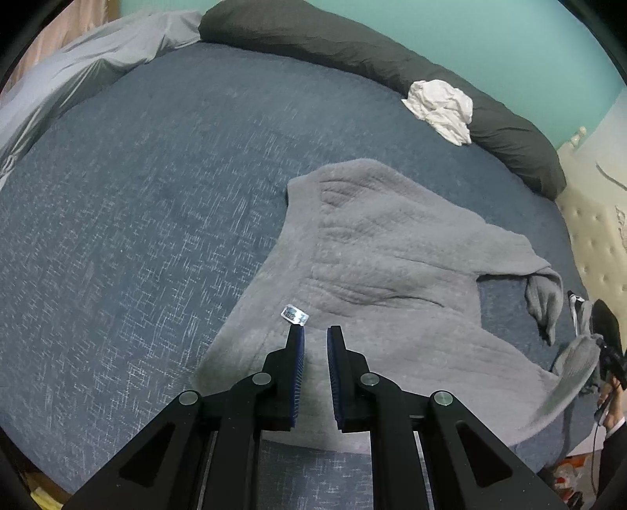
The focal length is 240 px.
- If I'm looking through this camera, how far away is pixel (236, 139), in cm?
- 32.1 cm.
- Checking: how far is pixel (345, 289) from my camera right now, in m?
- 0.223 m.
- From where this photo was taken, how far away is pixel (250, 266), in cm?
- 24.1 cm.
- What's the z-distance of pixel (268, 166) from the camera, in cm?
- 31.2 cm.
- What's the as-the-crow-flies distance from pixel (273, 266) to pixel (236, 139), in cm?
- 23.8 cm.
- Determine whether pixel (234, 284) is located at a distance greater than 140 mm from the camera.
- Yes.
